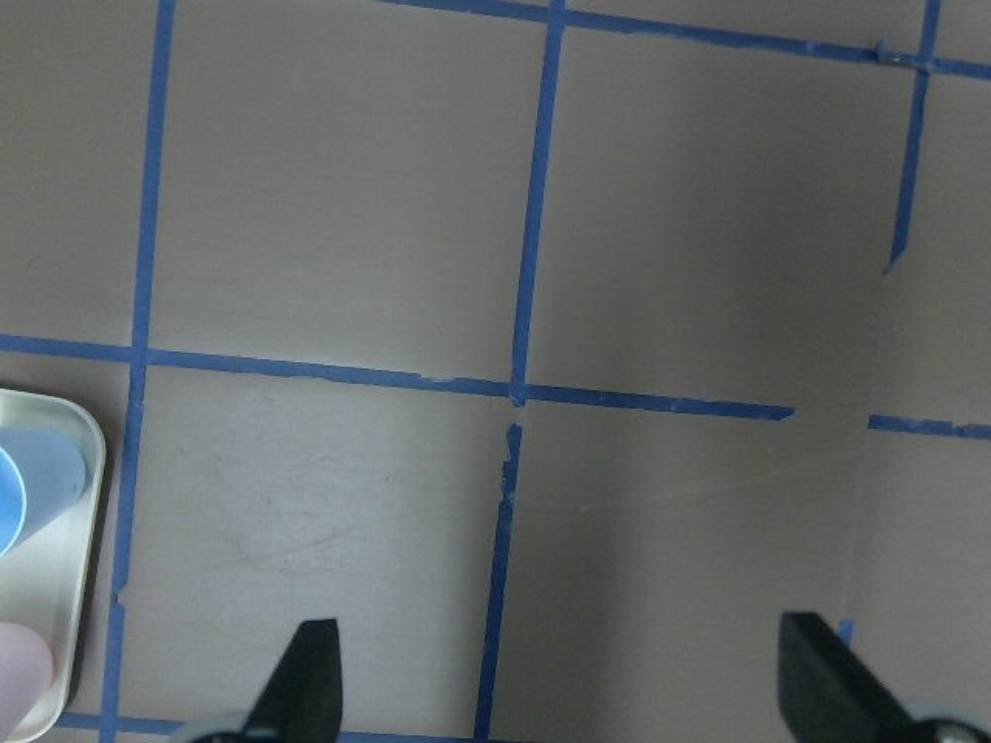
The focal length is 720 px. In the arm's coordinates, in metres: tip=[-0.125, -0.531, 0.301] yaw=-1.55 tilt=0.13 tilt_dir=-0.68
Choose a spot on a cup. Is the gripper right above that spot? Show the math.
Cup: at (42, 468)
Where the gripper would land: (484, 455)
Offset right in the image ≈ -0.245 m
Offset up in the image ≈ 0.009 m
Image right, in the arm's axes = (cos(yaw), sin(yaw)) = (cos(-1.55), sin(-1.55)) = (0.021, -1.000)
Image up, in the arm's axes = (-sin(yaw), cos(yaw)) = (1.000, 0.021)
Move = offset right × image right + offset up × image up = -0.245 × (0.021, -1.000) + 0.009 × (1.000, 0.021) = (0.004, 0.245) m
Goal = tip + move = (-0.125, -0.531) + (0.004, 0.245) = (-0.121, -0.286) m
Distance to move = √(0.004² + 0.245²) = 0.245 m
Lined up (within 0.02 m)? 0.245 ≥ 0.02, so no
